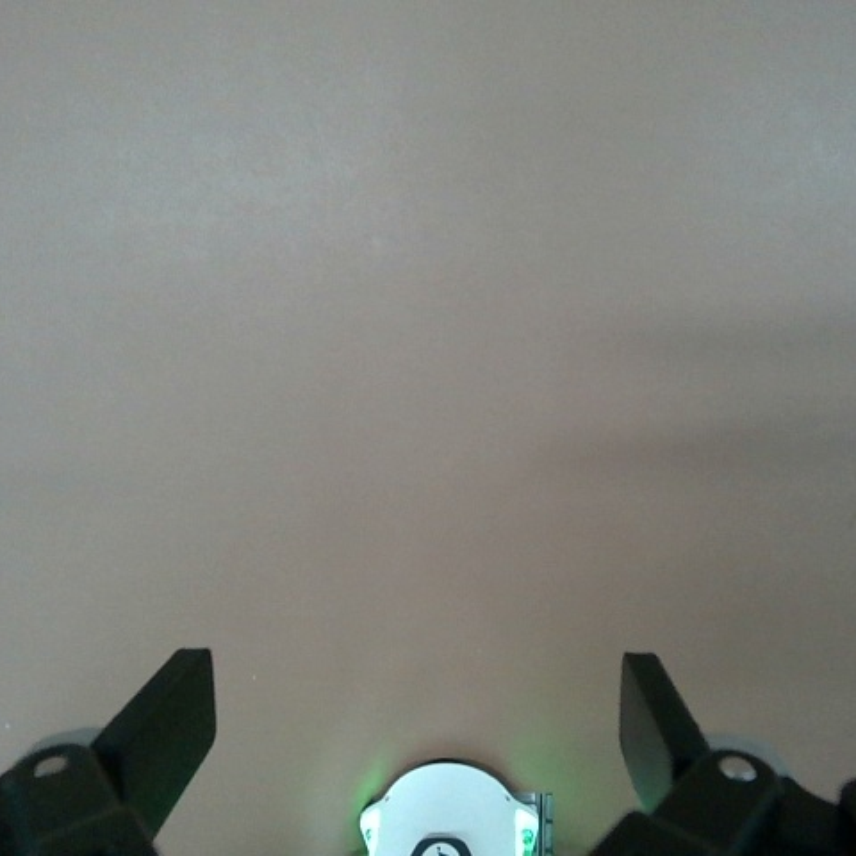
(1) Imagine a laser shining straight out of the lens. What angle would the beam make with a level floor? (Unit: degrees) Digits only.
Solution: 76
